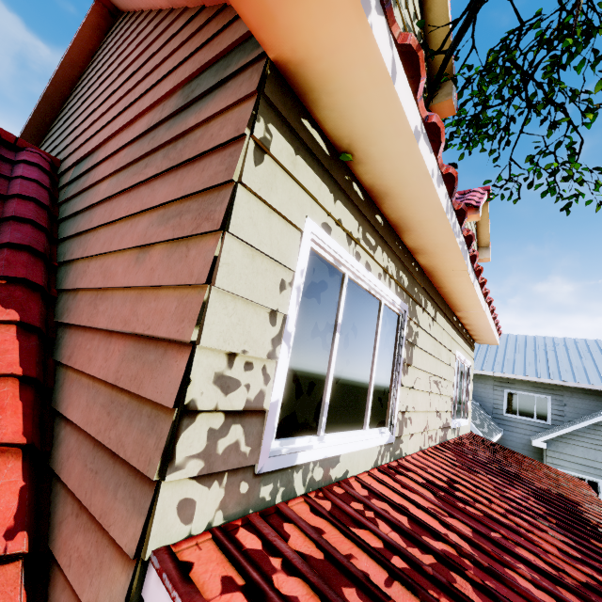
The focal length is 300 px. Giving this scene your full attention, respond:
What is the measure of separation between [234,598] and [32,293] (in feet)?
7.78

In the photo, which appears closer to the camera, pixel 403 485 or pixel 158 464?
pixel 158 464

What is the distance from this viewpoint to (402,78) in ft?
5.34

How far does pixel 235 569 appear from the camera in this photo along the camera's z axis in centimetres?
111

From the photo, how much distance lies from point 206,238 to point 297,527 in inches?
57.2

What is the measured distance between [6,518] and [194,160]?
1888mm

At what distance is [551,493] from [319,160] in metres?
5.13

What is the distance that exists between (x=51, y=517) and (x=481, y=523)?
2783 mm

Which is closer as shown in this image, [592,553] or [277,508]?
[277,508]

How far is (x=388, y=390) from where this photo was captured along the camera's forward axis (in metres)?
3.02

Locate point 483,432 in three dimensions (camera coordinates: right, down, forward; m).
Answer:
(6.51, 4.67, 10.72)

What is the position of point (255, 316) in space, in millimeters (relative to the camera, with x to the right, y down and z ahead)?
(-222, 75, 1462)

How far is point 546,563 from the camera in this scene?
2.04 meters

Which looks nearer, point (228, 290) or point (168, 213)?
point (228, 290)

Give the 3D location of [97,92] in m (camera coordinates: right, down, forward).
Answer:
(-2.56, -2.62, 3.78)

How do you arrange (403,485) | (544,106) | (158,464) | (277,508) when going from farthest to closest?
(544,106)
(403,485)
(277,508)
(158,464)

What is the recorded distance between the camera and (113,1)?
4.30 meters

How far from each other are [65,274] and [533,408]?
2030 cm

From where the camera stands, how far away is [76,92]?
4.75 metres

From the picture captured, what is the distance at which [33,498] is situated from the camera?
1.45 meters

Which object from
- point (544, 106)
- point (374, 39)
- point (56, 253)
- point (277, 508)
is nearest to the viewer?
point (374, 39)

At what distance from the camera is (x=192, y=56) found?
84.5 inches

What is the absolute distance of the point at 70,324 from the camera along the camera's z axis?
206 cm
